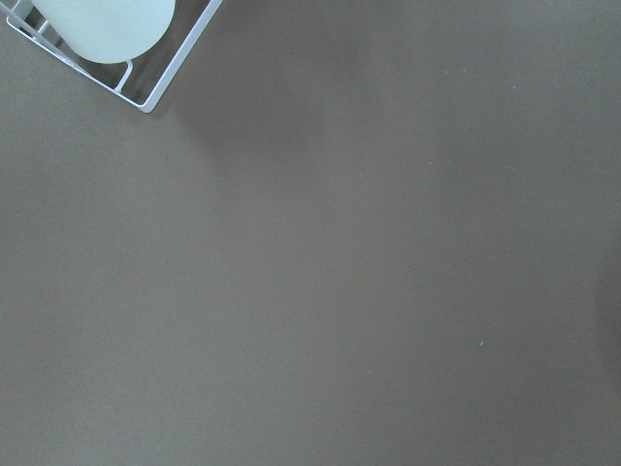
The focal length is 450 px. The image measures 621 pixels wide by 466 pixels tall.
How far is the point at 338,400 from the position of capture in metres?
0.348

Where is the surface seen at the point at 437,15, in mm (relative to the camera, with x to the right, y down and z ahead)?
(101, -177, 362)

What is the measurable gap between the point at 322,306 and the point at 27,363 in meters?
0.233

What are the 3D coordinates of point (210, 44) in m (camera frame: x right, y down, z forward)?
(-0.080, -0.153, 0.360)

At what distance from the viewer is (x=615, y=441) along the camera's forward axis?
347mm

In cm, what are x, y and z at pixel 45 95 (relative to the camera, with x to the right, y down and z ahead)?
(-21.1, -11.1, 35.8)

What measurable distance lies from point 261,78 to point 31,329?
0.267 metres

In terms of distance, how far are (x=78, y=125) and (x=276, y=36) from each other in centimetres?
17.2

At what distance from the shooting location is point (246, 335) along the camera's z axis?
35.0 cm

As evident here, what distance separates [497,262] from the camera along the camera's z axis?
0.353m

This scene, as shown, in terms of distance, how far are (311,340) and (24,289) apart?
0.746 feet

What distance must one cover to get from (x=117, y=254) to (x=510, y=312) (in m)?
0.310

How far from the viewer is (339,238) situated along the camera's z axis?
354 millimetres

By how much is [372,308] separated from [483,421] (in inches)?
4.81

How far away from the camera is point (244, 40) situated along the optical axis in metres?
0.360

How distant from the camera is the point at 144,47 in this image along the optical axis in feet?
0.891

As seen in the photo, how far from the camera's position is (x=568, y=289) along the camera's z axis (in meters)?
0.352

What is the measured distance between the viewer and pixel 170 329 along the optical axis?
0.350m
